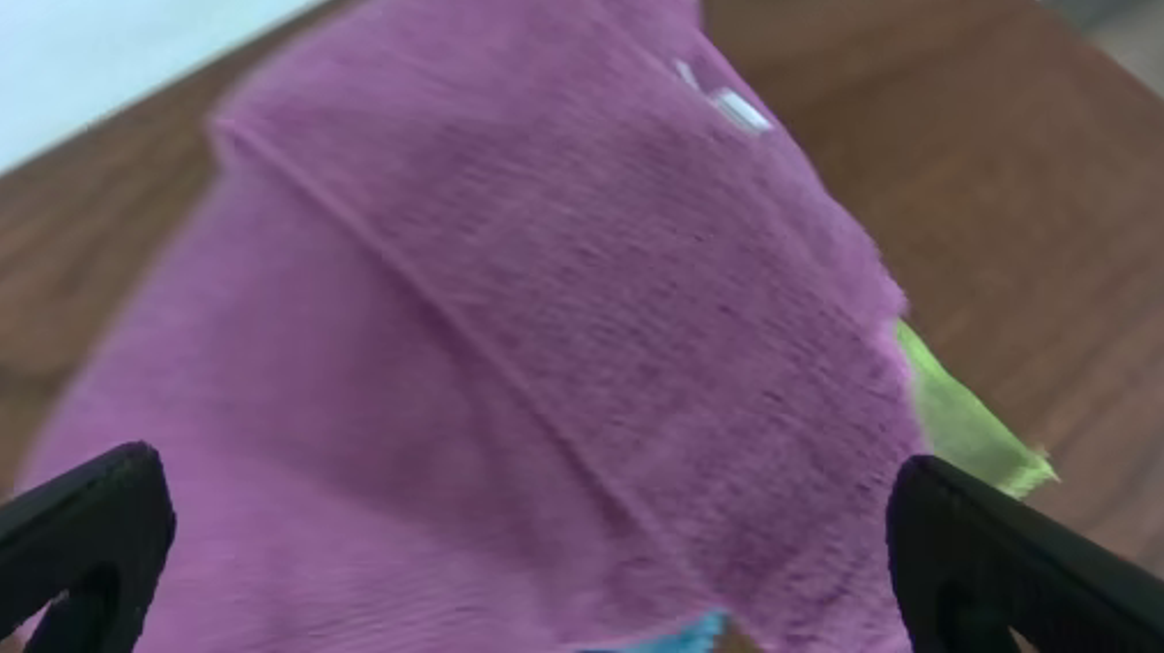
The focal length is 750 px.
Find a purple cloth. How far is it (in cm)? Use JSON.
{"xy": [500, 366], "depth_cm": 15.1}
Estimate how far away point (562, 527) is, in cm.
14.9
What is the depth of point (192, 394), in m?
0.167
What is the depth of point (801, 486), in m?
0.139
